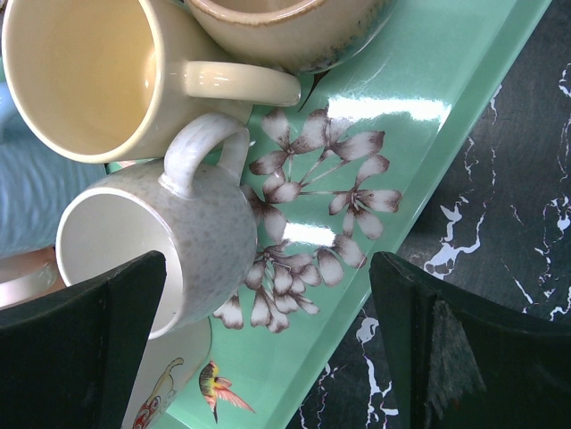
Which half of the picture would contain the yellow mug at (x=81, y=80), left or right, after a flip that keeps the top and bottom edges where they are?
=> Right
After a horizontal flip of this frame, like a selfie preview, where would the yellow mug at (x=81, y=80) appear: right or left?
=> Right
